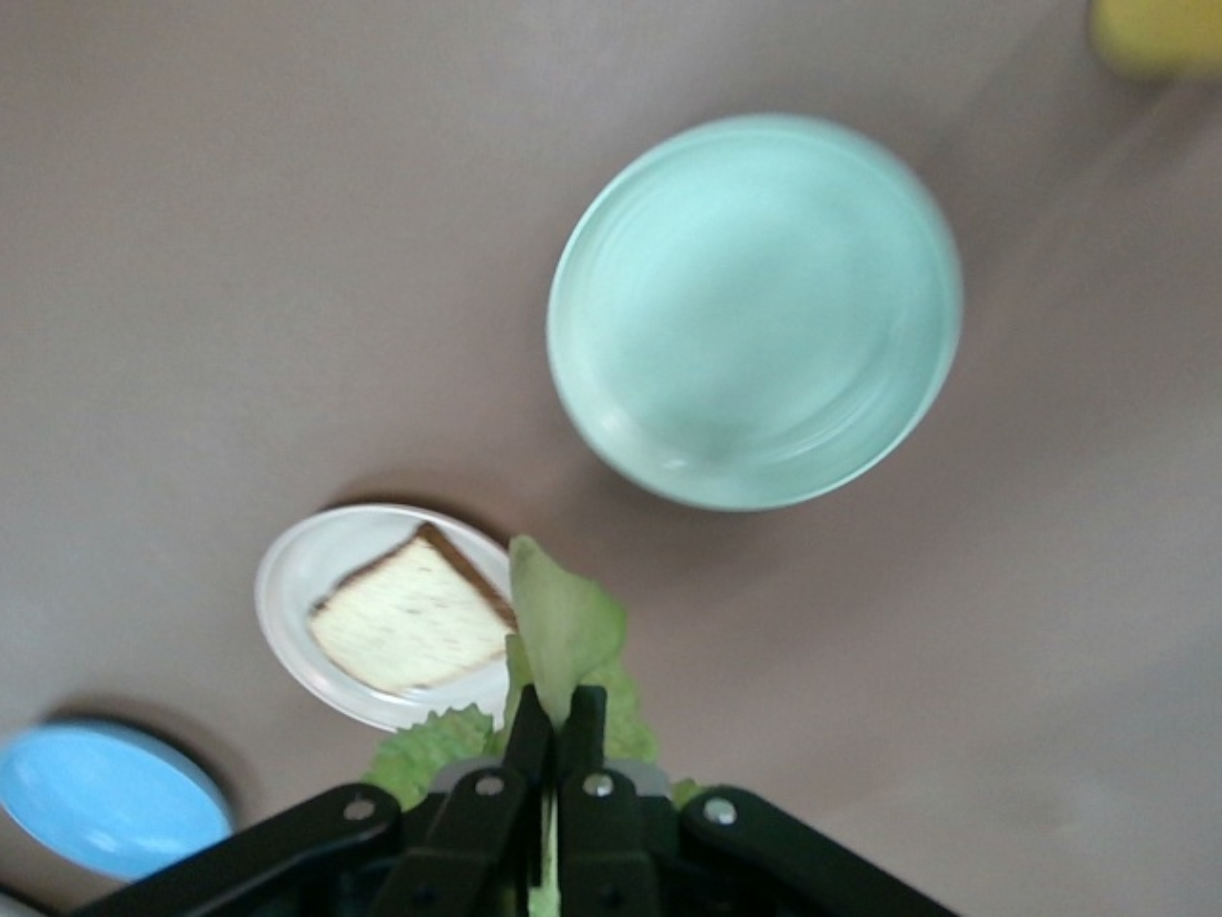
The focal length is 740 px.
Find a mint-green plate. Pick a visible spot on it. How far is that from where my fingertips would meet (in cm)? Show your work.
Where the fingertips would meet: pixel (566, 730), depth ≈ 16.4 cm
Mint-green plate: pixel (753, 314), depth ≈ 37.9 cm
Ahead = object depth − fingertip depth = 37.9 − 16.4 = 21.5 cm
Right of the fingertips ≈ 8.1 cm
Down from the fingertips ≈ -13.5 cm
Straight-line distance = √(ahead² + right² + down²) = √(21.5² + 8.1² + (-13.5)²) = 26.6 cm
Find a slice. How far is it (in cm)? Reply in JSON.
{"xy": [413, 619], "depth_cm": 49.0}
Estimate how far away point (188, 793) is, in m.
0.608
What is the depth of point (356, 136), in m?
0.360
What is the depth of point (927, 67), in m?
0.323
